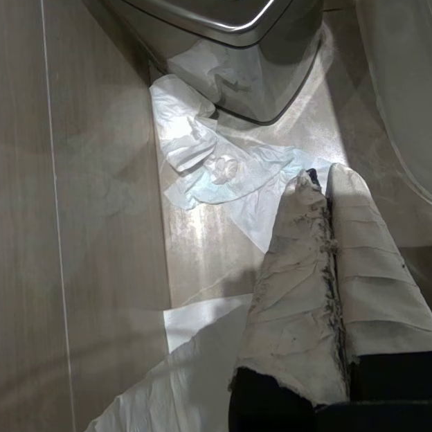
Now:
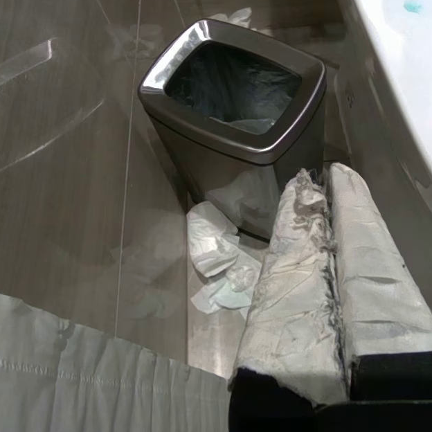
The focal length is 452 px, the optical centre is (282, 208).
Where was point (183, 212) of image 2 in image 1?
[144, 85]
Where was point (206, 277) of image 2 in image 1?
[180, 170]
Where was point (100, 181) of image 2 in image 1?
[1, 94]
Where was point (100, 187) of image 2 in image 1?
[4, 105]
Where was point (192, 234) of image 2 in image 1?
[159, 113]
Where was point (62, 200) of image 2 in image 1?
out of view
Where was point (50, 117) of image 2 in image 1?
out of view
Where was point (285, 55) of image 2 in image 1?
out of view
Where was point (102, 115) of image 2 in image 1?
out of view
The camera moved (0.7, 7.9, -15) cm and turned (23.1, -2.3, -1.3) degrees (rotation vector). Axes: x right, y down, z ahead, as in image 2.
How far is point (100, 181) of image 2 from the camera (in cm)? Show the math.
Match in image 1: (1, 94)
Lens distortion: too large to triangulate
Estimated depth: about 49.6 cm
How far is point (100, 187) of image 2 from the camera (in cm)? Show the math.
Match in image 1: (4, 105)
Lens distortion: small
With the camera's turn undone = (4, 105) rotated by (-23.1, 2.3, 1.3) degrees = (32, 284)
Shift in y = 284 - 187 = 97 px
Pixels from centre = 284 - 208 = 76 px
Depth = (focal length * move down - pixels from centre * move ahead) / shift = (452 * 7.9 - 76 * (-15)) / 97 = (3570.8 - (-1140)) / 97 = 4710.8 / 97 = 48.6 cm
